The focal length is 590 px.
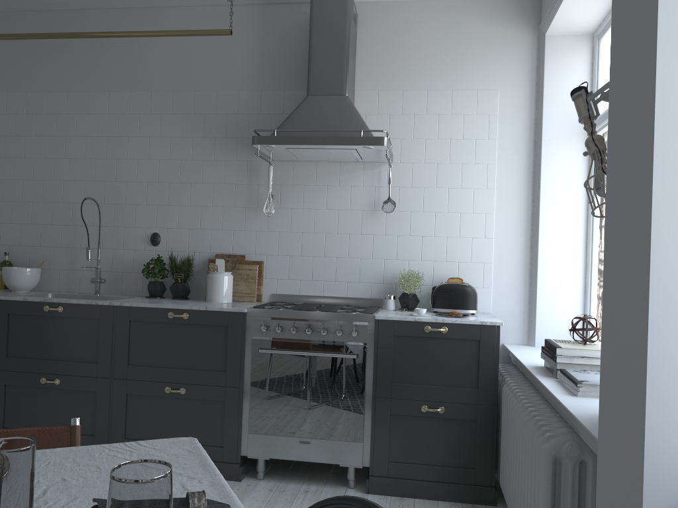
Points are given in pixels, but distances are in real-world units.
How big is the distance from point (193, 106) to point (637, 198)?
11.5ft

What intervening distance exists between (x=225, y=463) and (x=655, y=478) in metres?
2.71

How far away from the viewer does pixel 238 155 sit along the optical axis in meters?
4.20

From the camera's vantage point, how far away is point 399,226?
4.03 metres

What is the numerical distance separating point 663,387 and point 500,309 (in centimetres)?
261

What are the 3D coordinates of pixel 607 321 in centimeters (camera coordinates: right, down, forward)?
(65, 16, 142)

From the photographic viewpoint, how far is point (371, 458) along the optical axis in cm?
341

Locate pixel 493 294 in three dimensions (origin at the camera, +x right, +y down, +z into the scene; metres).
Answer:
(1.03, 0.27, 3.93)

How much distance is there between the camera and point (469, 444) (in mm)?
3339

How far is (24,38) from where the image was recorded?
4.05m

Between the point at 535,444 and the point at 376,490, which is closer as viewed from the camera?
the point at 535,444

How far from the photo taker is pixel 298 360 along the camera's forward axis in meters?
3.49

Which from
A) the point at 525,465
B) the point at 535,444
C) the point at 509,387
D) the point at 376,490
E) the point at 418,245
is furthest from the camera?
the point at 418,245

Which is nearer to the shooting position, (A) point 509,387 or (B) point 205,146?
(A) point 509,387

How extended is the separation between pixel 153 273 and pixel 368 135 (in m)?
1.78

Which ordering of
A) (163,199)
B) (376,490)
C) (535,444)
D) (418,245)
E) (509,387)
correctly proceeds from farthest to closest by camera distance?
(163,199)
(418,245)
(376,490)
(509,387)
(535,444)

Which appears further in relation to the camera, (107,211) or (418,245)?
(107,211)

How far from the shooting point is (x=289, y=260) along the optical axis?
13.6ft

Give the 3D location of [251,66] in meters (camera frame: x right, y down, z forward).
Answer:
(-0.62, -1.34, 4.20)

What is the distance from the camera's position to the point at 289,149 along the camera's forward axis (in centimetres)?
368

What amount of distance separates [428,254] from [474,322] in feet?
2.57

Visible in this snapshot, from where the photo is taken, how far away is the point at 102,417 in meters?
3.65

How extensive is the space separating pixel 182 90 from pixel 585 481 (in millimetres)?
3567
